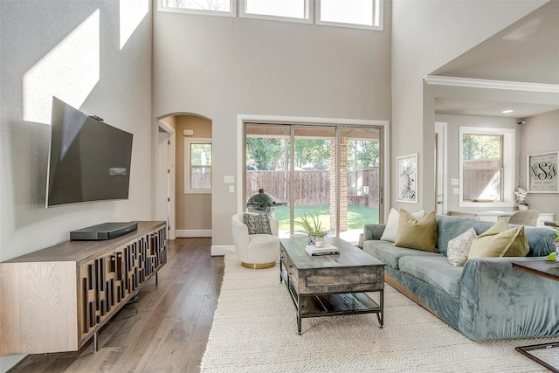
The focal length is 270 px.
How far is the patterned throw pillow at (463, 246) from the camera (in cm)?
247.5
